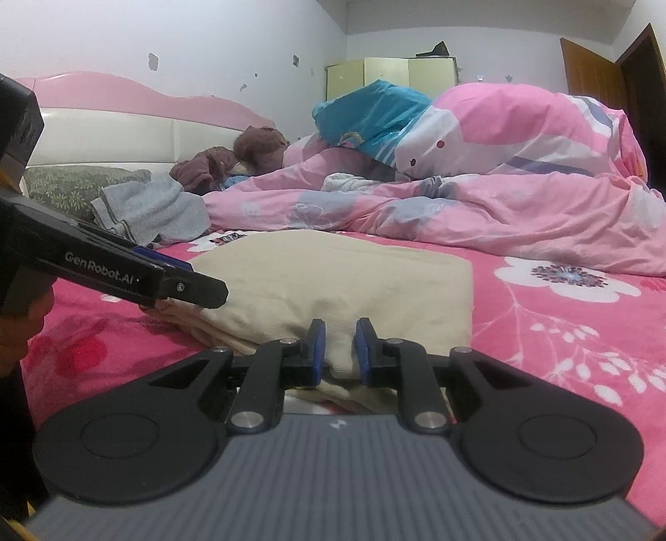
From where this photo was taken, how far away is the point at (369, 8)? The point at (369, 8) sits about 238.7 cm away.
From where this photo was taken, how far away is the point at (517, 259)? The point at (517, 259) sits about 48.3 cm away.
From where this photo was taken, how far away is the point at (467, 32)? The point at (467, 32) sits about 207.4 cm away.
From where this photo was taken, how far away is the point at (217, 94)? The point at (217, 94) sits about 133.8 cm away.
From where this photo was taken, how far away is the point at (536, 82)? The point at (536, 82) sits about 190.7 cm away.
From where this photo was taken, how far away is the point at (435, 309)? The point at (435, 309) sits about 17.3 cm away.
